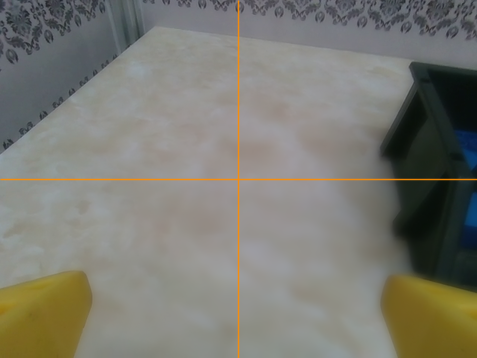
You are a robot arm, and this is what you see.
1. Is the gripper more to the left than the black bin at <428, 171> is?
yes
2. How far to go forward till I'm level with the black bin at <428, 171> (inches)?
4.3 inches
